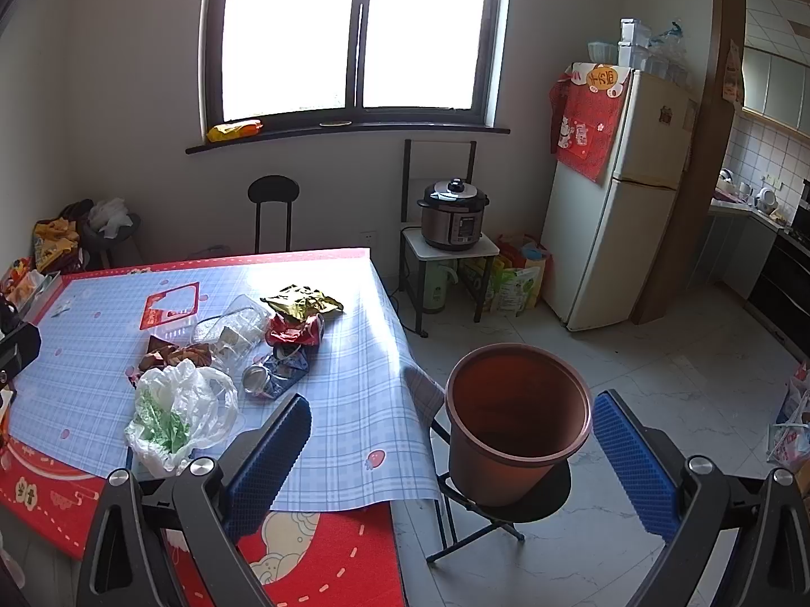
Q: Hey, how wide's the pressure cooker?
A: approx. 27.8 centimeters
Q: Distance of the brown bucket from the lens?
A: approx. 71.2 centimeters
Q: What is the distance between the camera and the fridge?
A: approx. 134.6 centimeters
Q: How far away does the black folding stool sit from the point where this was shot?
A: approx. 64.6 centimeters
